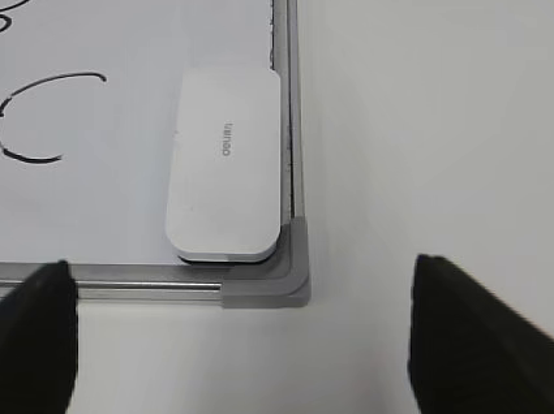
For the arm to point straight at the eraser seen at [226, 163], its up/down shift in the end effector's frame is 0.07 meters down.
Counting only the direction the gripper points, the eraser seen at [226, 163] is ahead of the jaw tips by 0.22 meters.
